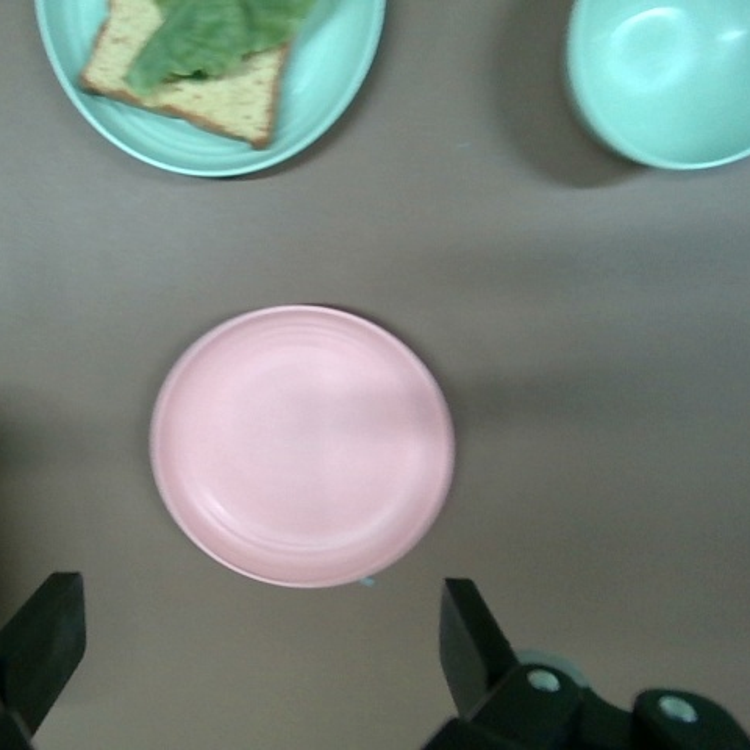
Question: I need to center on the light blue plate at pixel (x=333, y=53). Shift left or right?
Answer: Right, I think.

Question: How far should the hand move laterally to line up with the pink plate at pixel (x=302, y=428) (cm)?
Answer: About 1.0 centimetres to the right.

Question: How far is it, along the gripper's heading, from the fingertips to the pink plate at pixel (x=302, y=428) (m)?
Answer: Roughly 0.260 metres.

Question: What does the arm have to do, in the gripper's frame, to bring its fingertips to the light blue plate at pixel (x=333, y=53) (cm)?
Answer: Go 2.9 centimetres to the right, 23.9 centimetres up and 21.5 centimetres forward.

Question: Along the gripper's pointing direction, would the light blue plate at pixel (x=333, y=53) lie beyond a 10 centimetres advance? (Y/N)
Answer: Y

